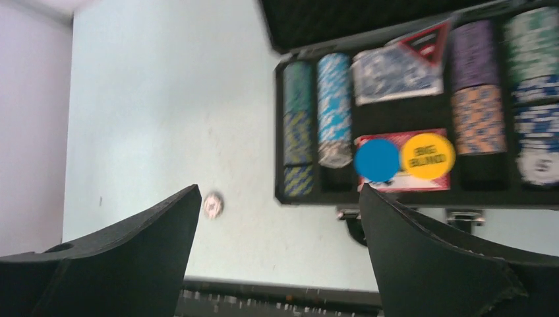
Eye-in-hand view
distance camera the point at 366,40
36.1cm.
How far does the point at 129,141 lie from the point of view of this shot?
63.7cm.
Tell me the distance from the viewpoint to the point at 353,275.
39.0cm.
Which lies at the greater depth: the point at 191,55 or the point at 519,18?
The point at 191,55.
